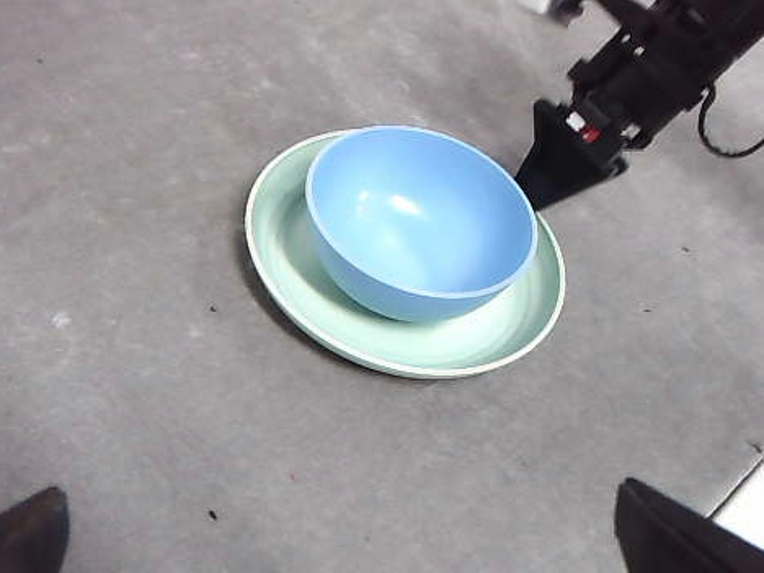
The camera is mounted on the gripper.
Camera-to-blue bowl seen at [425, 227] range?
The estimated depth of the blue bowl from the camera is 47.7 centimeters.
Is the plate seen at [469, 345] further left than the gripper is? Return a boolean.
False
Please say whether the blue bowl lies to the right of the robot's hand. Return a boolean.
True
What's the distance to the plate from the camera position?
Seen from the camera, the plate lies at a depth of 43.2 centimeters.
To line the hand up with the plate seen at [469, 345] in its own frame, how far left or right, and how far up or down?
The alignment correction needed for the plate seen at [469, 345] in the tool frame is 7.1 centimeters to the right and 9.1 centimeters down.
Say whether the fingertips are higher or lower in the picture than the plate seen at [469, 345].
The fingertips are lower in the picture.
